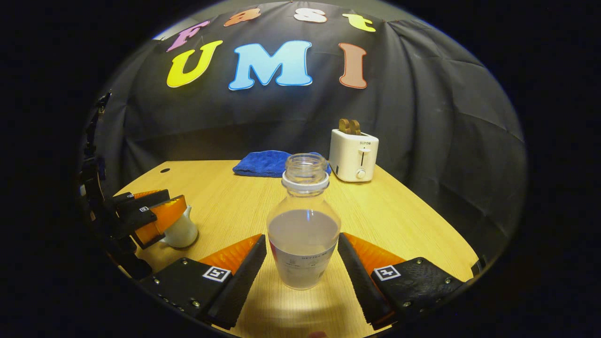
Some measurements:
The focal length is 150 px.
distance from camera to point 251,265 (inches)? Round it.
4
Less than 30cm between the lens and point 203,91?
No.
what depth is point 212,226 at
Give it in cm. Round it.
25
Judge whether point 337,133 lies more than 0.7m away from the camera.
No.
